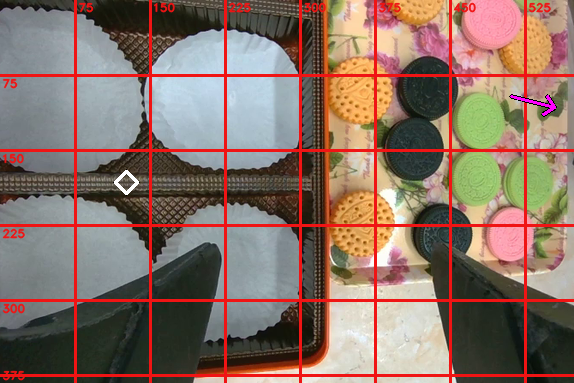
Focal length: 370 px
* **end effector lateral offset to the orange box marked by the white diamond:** 10.9 cm left
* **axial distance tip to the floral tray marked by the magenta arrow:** 18.3 cm
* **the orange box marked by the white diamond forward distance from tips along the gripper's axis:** 5.9 cm
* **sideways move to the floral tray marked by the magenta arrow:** 19.5 cm right
